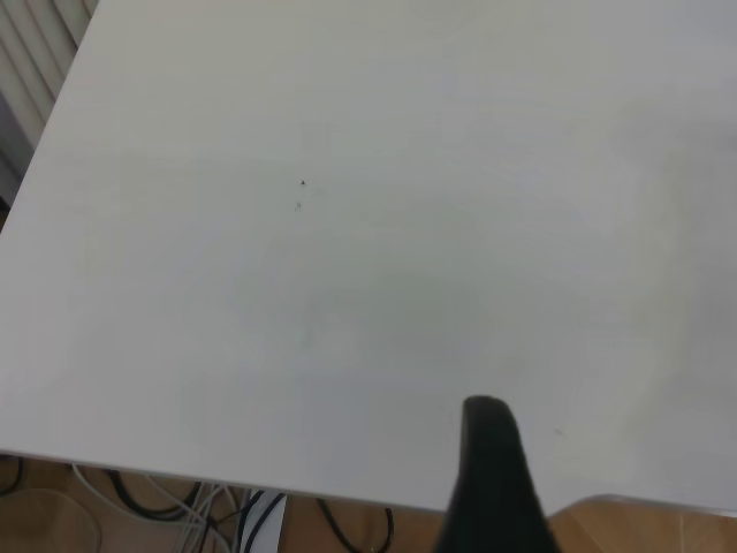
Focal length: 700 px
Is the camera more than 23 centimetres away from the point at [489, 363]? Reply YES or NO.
YES.

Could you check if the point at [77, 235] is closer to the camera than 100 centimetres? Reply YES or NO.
YES.

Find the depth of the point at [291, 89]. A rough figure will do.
~60 centimetres.

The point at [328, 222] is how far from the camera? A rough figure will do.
~54 centimetres.

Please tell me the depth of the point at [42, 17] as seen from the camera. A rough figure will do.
~71 centimetres.

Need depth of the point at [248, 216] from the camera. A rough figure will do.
~54 centimetres.

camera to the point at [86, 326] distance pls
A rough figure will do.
~50 centimetres.

